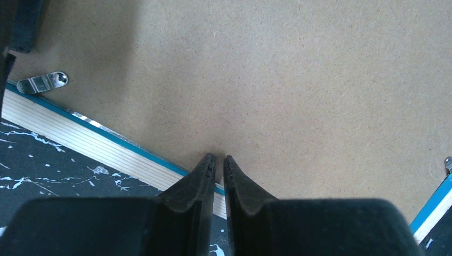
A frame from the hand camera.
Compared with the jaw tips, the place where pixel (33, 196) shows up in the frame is lower.
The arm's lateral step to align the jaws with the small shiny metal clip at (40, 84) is 3.8 inches left.
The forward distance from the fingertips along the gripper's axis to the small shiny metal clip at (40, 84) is 0.7 inches.
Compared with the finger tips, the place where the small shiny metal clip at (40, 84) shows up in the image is higher.
